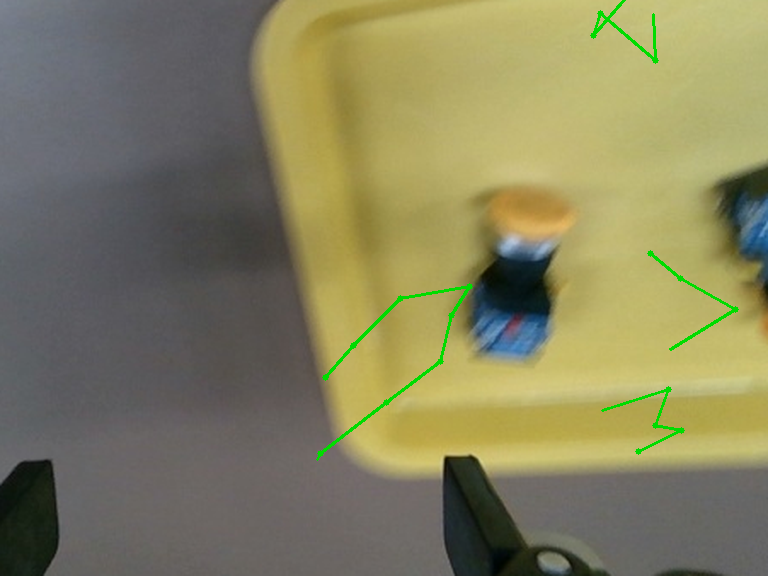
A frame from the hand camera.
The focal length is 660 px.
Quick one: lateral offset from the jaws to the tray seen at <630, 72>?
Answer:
Best guess: 0.157 m to the right.
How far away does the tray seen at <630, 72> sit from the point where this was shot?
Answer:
Looks like 0.282 m.
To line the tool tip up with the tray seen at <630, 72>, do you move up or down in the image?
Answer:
Direction: up.
